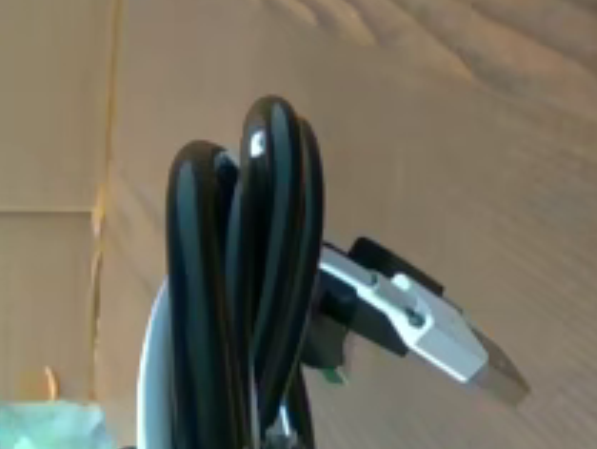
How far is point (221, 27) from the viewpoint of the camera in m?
0.575

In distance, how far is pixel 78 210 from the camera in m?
0.894

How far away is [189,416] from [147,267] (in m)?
0.676

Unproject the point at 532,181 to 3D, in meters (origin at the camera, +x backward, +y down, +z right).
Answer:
(-0.294, -0.013, 0.071)

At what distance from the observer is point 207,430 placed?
0.263 feet

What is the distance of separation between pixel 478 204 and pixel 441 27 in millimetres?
67

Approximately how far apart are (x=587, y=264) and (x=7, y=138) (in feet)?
2.225

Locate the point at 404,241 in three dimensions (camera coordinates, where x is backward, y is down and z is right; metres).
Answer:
(-0.368, 0.006, 0.040)

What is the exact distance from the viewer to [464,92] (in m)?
0.326

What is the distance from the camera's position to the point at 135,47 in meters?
0.783

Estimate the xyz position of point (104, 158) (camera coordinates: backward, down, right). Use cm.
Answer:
(-88.3, -6.4, -19.0)

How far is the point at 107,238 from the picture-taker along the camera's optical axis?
2.942 ft

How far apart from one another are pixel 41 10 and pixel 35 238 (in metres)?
0.223

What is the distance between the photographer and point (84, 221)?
2.951 ft

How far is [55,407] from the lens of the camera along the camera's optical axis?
0.981 metres

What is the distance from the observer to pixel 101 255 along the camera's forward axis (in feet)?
3.006

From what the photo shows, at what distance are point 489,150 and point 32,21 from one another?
609 mm
